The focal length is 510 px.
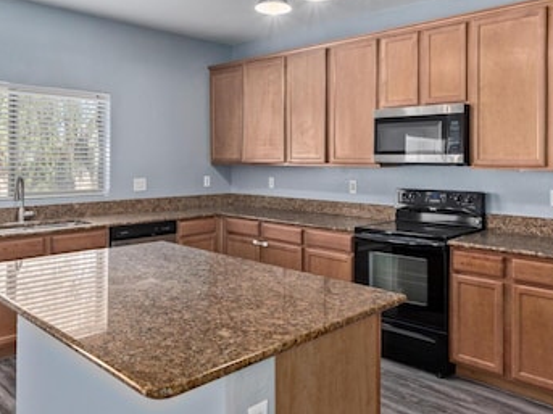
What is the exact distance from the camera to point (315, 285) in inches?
84.4

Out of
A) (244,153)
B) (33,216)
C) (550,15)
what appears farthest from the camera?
(244,153)

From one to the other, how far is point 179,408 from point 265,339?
36cm

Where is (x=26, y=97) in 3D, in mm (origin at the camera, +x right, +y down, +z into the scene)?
(-2056, -925, 4313)

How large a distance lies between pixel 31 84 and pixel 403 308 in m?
3.46

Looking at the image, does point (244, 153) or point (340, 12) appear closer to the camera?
point (340, 12)

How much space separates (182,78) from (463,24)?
3.00 m

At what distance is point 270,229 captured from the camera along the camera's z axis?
450 centimetres

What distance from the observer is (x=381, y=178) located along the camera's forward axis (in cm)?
435

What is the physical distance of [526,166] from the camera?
3.13 metres

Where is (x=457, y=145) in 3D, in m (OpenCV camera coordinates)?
(1.26, -0.43, 3.40)

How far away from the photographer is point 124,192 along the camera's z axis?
4985 millimetres

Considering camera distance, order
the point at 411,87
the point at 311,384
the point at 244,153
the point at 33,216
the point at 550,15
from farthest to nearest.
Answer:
the point at 244,153
the point at 33,216
the point at 411,87
the point at 550,15
the point at 311,384

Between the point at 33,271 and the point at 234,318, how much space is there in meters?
1.20

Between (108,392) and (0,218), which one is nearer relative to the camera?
(108,392)

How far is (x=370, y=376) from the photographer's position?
1988 mm

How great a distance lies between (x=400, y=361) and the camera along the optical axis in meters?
3.59

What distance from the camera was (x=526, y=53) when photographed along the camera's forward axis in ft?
9.98

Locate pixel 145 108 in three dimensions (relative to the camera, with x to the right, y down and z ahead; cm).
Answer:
(-128, -99, 505)

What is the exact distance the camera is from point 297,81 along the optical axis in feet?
14.9

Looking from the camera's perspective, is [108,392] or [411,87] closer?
[108,392]

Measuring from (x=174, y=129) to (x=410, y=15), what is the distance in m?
2.63

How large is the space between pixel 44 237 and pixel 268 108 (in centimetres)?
221
